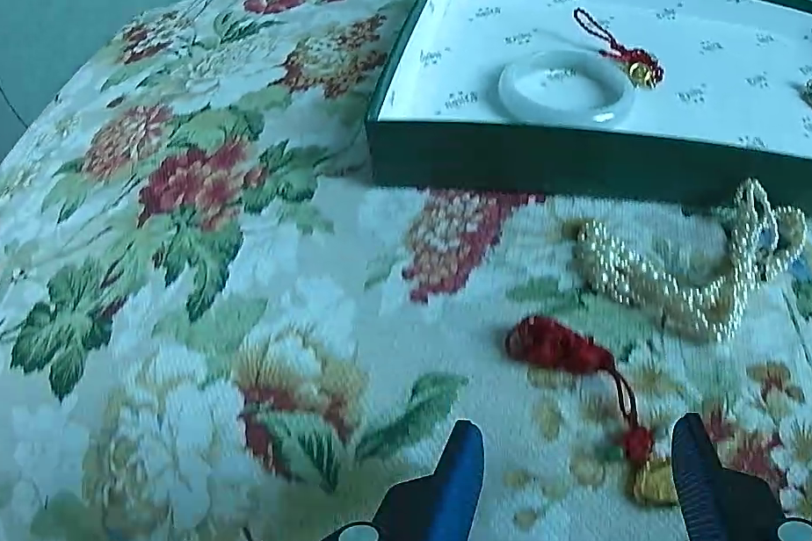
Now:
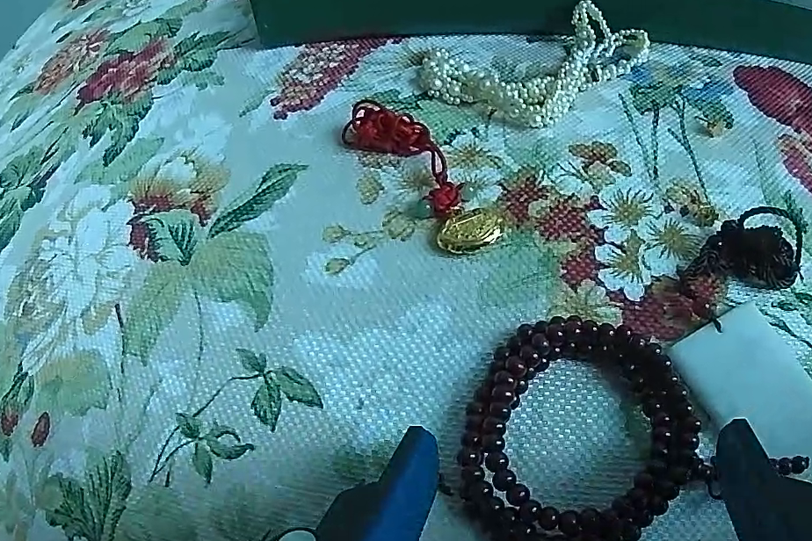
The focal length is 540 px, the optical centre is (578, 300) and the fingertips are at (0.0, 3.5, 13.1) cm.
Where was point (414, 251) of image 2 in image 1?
[608, 503]
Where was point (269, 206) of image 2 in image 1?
[428, 431]
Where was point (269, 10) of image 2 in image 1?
[392, 149]
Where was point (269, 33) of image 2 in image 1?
[386, 172]
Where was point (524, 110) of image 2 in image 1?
[705, 326]
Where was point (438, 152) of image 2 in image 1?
[622, 380]
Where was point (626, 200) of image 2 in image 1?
[802, 434]
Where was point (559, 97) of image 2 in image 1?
[735, 306]
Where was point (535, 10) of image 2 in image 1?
[695, 183]
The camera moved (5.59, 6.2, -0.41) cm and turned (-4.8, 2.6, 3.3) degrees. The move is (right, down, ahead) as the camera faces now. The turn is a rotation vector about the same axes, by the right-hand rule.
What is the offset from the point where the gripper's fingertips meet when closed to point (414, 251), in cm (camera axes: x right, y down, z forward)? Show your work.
Same point in image 1: (608, 503)
Lens distortion: small
Without the rotation = (608, 503) rotated by (4.8, -2.6, -3.3) degrees = (593, 451)
Disparity in y = 451 − 251 = 200 px
Pixels from centre = 451 − 300 = 151 px
Depth = (focal length × move down − pixels from centre × move ahead) / disparity = (540 × 6.2 − 151 × (-0.41)) / 200 = (3348 − (-61.91)) / 200 = 3409.91 / 200 = 17.0 cm
Right of the camera ≈ -5.4 cm
Down from the camera ≈ -1.6 cm
Offset = (right, down, depth) − fingertips = (-5.4, -1.6, 17.0) − (0.0, 3.5, 13.1) = (-5.4, -5.1, 3.9) cm
Between the fingers? no
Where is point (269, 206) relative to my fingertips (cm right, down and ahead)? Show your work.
Same point in image 1: (428, 431)
Lens distortion: too large to triangulate
Depth ≈ 16.3 cm
Right of the camera ≈ -10.7 cm
Down from the camera ≈ -3.2 cm
Offset = (right, down, depth) − fingertips = (-10.7, -3.2, 16.3) − (0.0, 3.5, 13.1) = (-10.7, -6.7, 3.2) cm
Between the fingers? no
